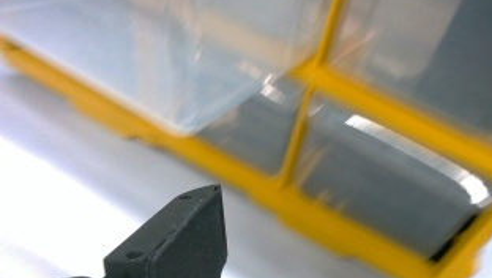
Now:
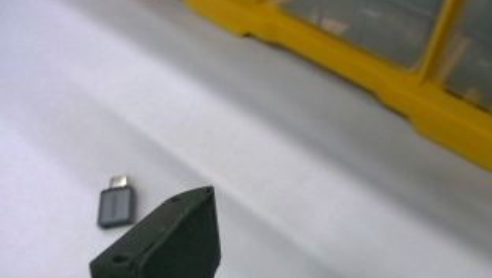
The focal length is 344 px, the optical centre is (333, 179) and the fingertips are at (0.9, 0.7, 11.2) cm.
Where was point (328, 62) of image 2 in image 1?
[209, 166]
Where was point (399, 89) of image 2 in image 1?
[268, 190]
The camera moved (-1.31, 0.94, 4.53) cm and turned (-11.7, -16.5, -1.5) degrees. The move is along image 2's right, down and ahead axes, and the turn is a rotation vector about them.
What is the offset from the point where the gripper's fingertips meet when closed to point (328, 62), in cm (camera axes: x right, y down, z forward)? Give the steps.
Match in image 1: (209, 166)
Lens distortion: small
Corrected for the turn = (209, 166) rotated by (11.7, 16.5, 1.5) degrees = (313, 95)
Parallax in y = 95 - 62 = 33 px
Pixels from centre = 95 - 179 = -84 px
Depth = (focal length * move down - pixels from centre * move ahead) / parallax = (344 * 0.94 - (-84) * 4.53) / 33 = (323.36 - (-380.52)) / 33 = 703.88 / 33 = 21.3 cm
Right of the camera = (x - centre x) * depth / focal length = (328 - 333) * 21.3 / 344 = -0.3 cm
Down from the camera = (y - centre y) * depth / focal length = (62 - 179) * 21.3 / 344 = -7.2 cm
Offset = (right, down, depth) - fingertips = (-0.3, -7.2, 21.3) - (0.9, 0.7, 11.2) = (-1.2, -7.9, 10.1) cm
Is that point where the fingertips would close? no
